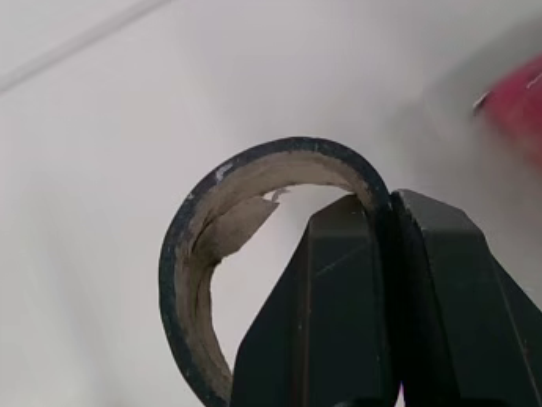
please estimate depth for the tape roll near (179, 294) -> ~9.1 cm
Okay, pixel (406, 267) versus pixel (494, 41): which one's closer to the camera? -> Pixel (406, 267)
camera to pixel (424, 173) distance pls -> ~16.3 cm
Which is more close to camera, pixel (377, 338) or pixel (220, 387)? -> Pixel (377, 338)
